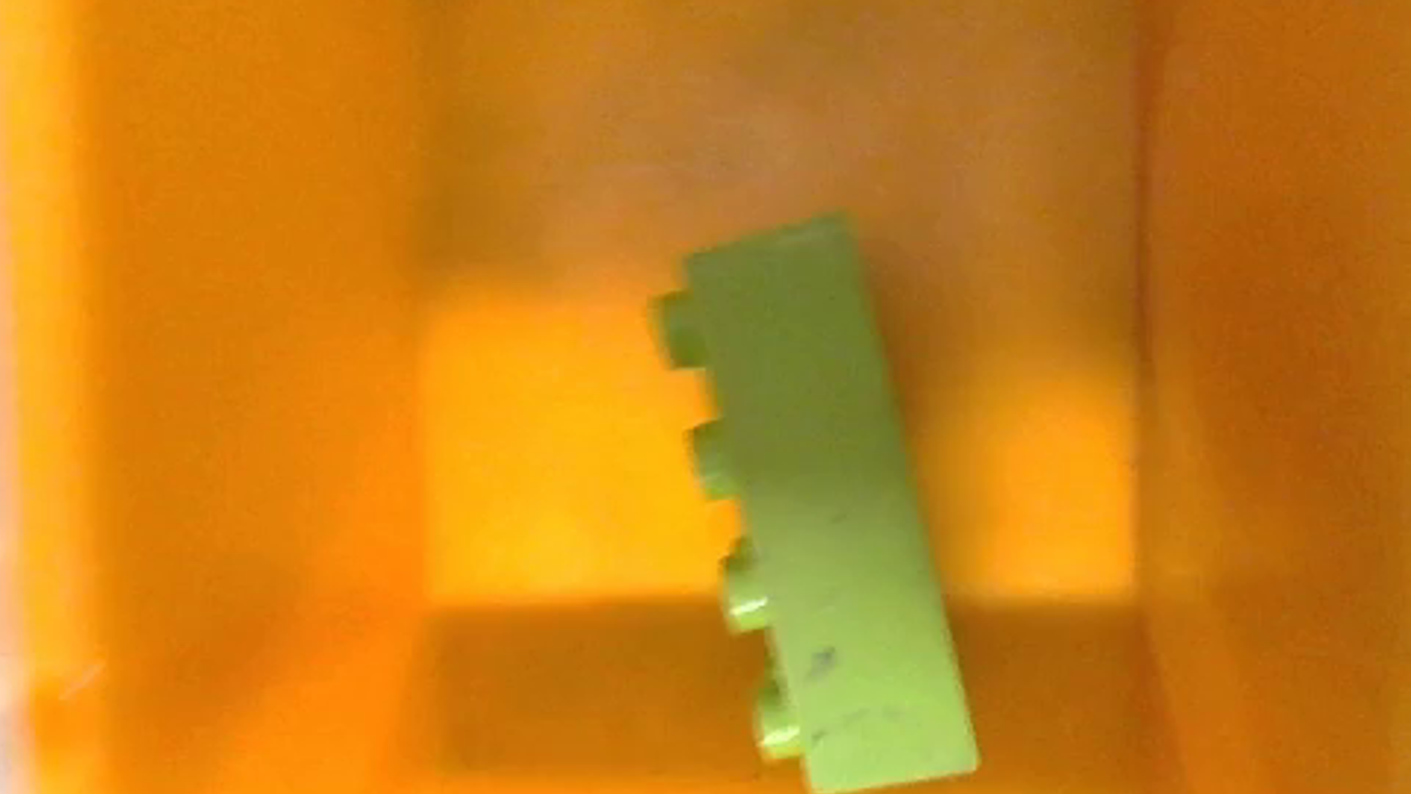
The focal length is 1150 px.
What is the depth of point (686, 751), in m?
0.167
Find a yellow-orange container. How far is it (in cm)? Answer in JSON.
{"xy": [380, 89], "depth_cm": 15.5}
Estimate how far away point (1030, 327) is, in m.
0.150
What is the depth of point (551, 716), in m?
0.171
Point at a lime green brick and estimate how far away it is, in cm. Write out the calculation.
Pixel: (830, 571)
Opposite edges: (745, 239), (878, 782)
Apparent span = sqrt((878 - 745)^2 + (782 - 239)^2) = 559 px
Actual span: about 6.3 cm
Depth = focal length * actual span / apparent span = 1150 * 6.3 / 559 = 13.0 cm
